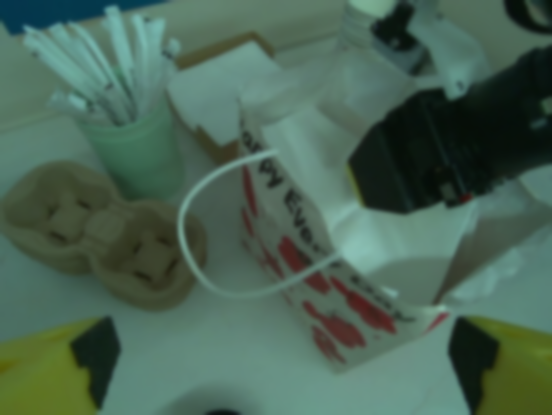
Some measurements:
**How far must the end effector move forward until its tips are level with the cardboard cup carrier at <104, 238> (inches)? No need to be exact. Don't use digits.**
Nine inches.

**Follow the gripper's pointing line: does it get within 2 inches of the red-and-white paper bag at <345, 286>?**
No.

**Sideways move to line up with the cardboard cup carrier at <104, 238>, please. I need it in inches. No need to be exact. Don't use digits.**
Seven inches to the left.

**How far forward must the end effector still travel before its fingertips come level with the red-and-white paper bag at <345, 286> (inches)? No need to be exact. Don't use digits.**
Five inches.

